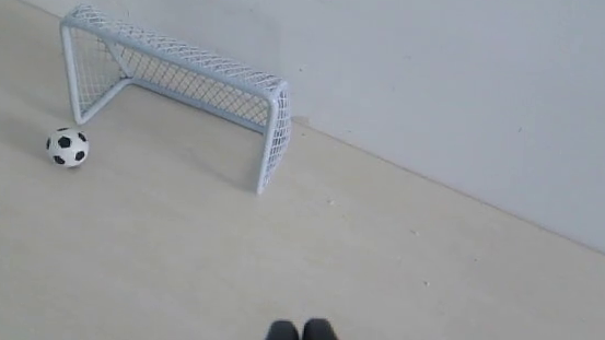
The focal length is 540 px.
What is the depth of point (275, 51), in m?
0.551
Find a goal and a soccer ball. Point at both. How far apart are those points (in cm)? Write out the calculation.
Goal: pixel (112, 54), depth: about 55.5 cm
Soccer ball: pixel (68, 144), depth: about 48.8 cm
Gap in the image plane: about 10.3 cm
Depth gap = 55.5 - 48.8 = 6.7 cm
Distance = sqrt(gap in the image plane^2 + depth gap^2) = sqrt(10.3^2 + 6.7^2) = 12.3 cm
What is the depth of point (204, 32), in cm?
56.9
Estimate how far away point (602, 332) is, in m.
0.500
